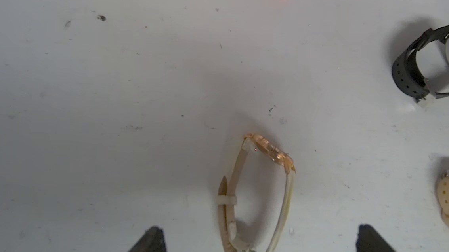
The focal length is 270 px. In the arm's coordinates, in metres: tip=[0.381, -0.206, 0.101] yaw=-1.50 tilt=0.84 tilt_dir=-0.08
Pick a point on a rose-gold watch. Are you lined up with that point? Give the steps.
Rose-gold watch: pixel (269, 153)
Where the gripper would land if it went straight down: (237, 218)
Offset right in the image: about 0.017 m
Offset up in the image: about 0.036 m
Image right, in the arm's axes = (cos(yaw), sin(yaw)) = (cos(-1.50), sin(-1.50)) = (0.071, -0.997)
Image up, in the arm's axes = (-sin(yaw), cos(yaw)) = (0.997, 0.071)
Move = offset right * image right + offset up * image up = 0.017 * (0.071, -0.997) + 0.036 * (0.997, 0.071) = (0.037, -0.014) m
Goal = tip + move = (0.381, -0.206) + (0.037, -0.014) = (0.418, -0.220) m
Length of the move = sqrt(0.037^2 + (-0.014)^2) = 0.040 m
Lined up (within 0.02 m)? 0.040 >= 0.02, so no
